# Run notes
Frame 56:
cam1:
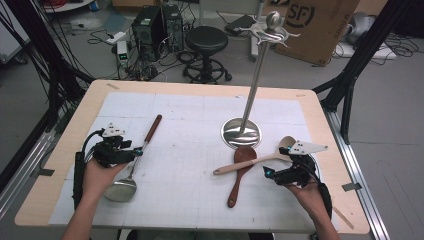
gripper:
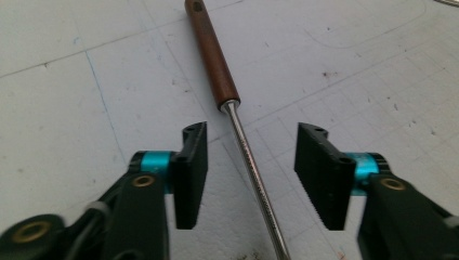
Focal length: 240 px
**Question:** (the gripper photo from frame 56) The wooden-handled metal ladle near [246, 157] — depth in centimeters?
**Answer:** Approx. 15.2 cm.

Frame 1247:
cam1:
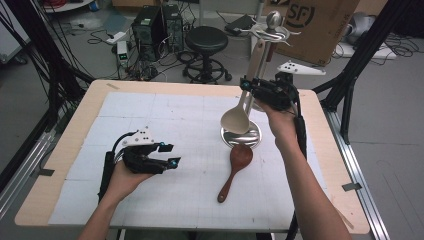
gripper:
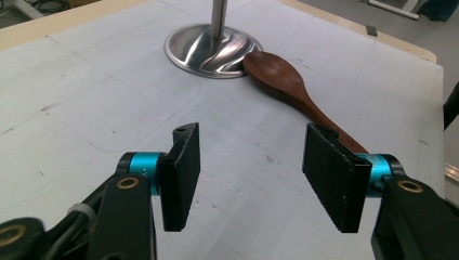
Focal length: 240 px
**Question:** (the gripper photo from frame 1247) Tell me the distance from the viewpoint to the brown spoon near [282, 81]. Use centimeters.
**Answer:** Approx. 30.0 cm.

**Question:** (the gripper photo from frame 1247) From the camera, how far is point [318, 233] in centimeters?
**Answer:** Approx. 19.3 cm.

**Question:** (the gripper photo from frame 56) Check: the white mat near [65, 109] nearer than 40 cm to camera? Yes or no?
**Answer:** Yes.

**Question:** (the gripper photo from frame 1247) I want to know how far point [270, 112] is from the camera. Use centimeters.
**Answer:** Approx. 28.0 cm.

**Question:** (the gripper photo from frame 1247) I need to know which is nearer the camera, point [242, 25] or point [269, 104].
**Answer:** Point [269, 104].

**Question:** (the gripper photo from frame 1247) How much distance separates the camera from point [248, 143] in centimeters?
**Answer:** Approx. 24.5 cm.

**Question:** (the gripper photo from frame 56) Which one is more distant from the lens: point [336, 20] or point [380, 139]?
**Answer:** Point [336, 20].

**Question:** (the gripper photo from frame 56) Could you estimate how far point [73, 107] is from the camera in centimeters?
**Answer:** Approx. 17.5 cm.

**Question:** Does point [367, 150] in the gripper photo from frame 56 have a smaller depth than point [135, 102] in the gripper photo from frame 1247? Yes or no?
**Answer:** Yes.

